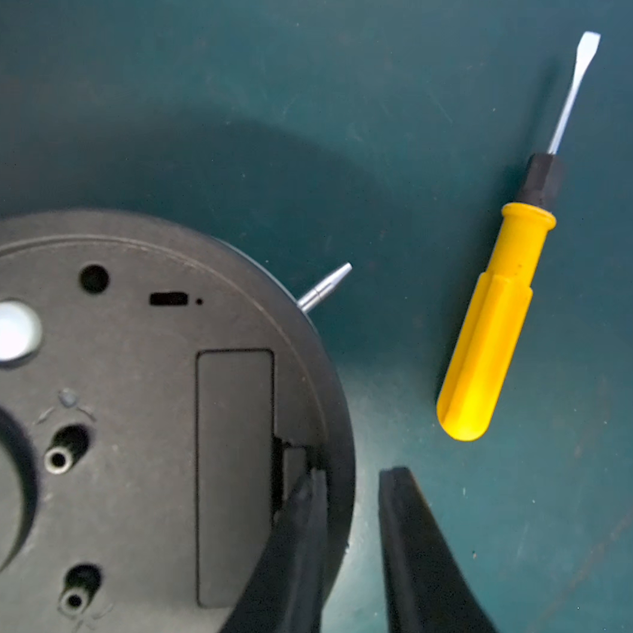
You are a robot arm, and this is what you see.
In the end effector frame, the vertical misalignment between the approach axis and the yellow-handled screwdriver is 5 millimetres up.
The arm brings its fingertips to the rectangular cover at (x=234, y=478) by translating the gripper 26 millimetres left, 6 millimetres up and 1 millimetre forward.
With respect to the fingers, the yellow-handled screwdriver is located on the right.
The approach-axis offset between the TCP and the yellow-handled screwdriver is 57 millimetres.
